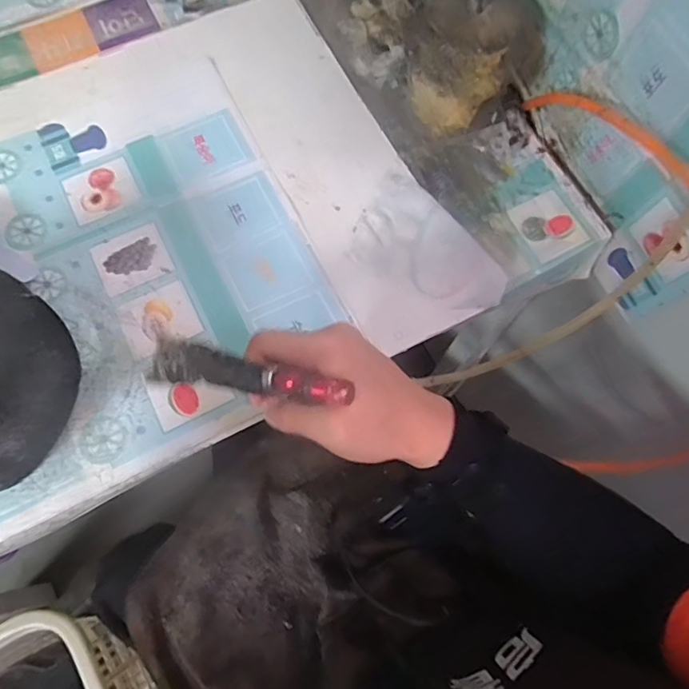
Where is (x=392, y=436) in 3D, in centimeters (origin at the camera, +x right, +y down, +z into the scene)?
(2.9, 5.7, 32.1)

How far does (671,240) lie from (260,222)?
394 millimetres

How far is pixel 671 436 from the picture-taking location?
623 mm

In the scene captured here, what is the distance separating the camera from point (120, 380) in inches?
18.21

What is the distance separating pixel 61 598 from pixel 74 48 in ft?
3.536

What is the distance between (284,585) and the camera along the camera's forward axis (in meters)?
0.620

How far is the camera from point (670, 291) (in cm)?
51.9

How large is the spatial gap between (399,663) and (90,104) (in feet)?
2.132

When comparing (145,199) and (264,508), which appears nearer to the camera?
(145,199)

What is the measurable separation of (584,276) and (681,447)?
234 mm

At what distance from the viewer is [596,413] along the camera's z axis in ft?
2.446

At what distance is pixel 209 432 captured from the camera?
45.3 centimetres

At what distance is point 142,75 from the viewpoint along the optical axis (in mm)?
580

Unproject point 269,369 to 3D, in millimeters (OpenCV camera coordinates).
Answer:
(-43, 14, 298)

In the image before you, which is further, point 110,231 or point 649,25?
point 110,231

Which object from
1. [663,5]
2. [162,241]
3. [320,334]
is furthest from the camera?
[162,241]

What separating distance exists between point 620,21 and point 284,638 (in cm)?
68.4

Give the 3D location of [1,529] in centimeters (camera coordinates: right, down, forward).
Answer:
(-28.0, 15.1, 42.4)

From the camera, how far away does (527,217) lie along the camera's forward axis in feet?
1.749

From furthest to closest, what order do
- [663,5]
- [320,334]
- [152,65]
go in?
[152,65]
[663,5]
[320,334]

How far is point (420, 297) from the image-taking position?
0.496 metres

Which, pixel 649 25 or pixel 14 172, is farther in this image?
pixel 14 172

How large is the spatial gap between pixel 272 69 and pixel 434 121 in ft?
0.660
